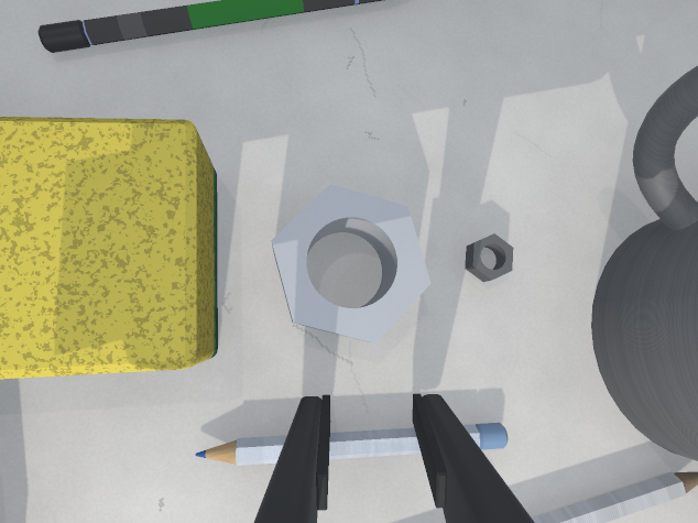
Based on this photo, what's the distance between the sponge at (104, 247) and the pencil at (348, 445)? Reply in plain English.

Going straight from the sponge at (104, 247) to the pencil at (348, 445) covers 8.2 centimeters.

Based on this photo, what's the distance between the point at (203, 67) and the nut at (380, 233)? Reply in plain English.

Going straight from the point at (203, 67) to the nut at (380, 233) covers 7.9 centimeters.

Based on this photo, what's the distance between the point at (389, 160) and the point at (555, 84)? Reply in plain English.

Going straight from the point at (389, 160) to the point at (555, 84) covers 6.7 centimeters.

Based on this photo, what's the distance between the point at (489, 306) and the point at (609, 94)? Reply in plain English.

Going straight from the point at (489, 306) to the point at (609, 94) covers 9.0 centimeters.

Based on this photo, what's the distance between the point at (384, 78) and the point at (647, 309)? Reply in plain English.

Going straight from the point at (384, 78) to the point at (647, 309) covers 10.6 centimeters.

